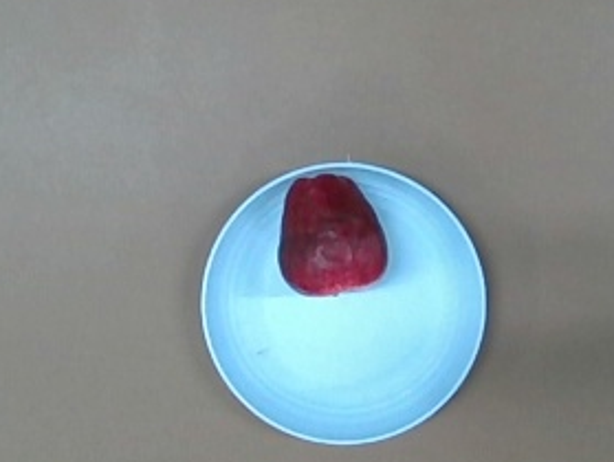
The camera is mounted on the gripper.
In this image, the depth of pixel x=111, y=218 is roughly 62.5 centimeters.
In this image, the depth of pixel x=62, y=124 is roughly 62.1 centimeters.
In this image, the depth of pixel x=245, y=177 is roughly 61.7 centimeters.
